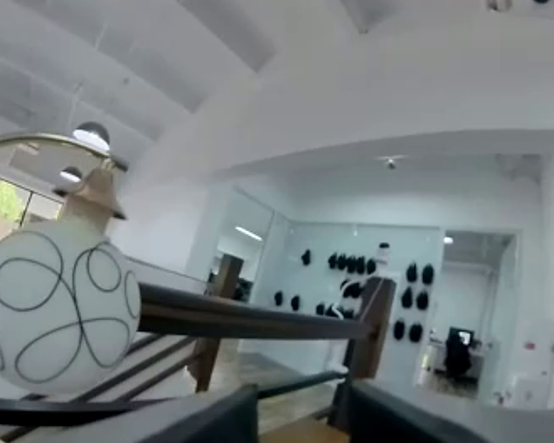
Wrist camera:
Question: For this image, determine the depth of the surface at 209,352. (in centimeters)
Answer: 201.0

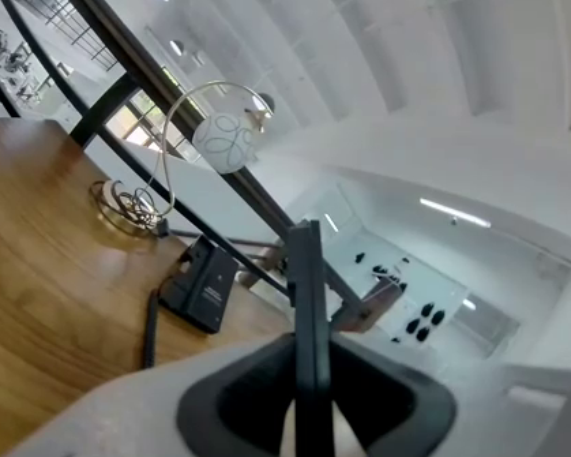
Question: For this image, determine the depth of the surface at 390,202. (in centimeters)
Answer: 450.0

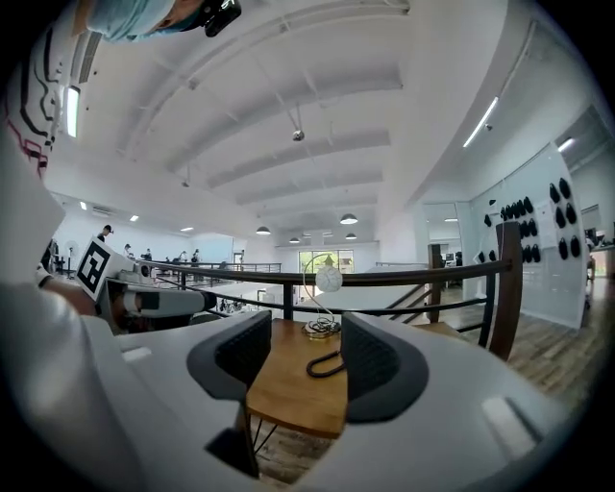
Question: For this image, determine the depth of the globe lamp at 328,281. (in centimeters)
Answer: 72.6

